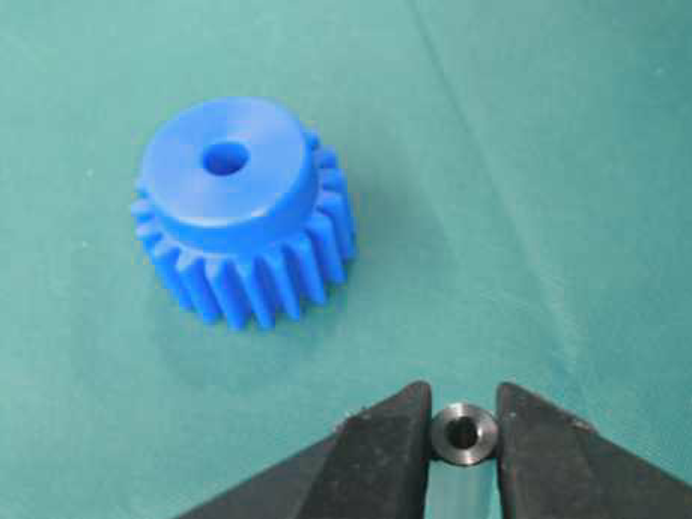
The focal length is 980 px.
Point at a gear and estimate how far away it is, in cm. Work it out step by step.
Pixel: (242, 206)
Opposite edges: (189, 108), (300, 315)
Size in the image = √((300 - 189)² + (315 - 108)²) = 235 px
Actual size ≈ 7.1 cm
Distance = focal length × actual size / size in the image = 980 × 7.1 / 235 = 29.6 cm
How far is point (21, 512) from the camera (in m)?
0.28
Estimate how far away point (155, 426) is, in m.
0.29
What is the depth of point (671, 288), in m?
0.31
